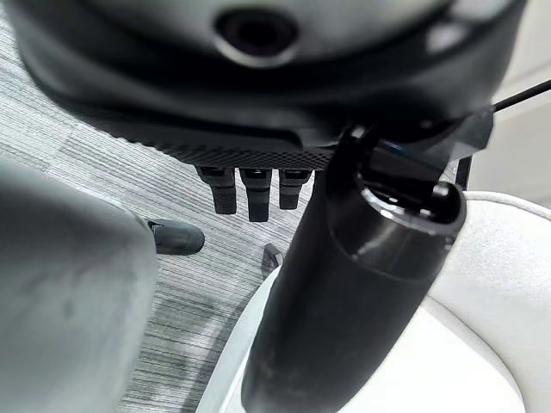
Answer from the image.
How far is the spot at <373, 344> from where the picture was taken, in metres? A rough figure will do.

0.08

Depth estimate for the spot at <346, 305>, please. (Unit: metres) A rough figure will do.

0.07

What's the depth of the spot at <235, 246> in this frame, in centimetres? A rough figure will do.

61

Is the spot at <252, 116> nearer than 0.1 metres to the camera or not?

Yes.

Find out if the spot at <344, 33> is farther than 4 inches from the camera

No.

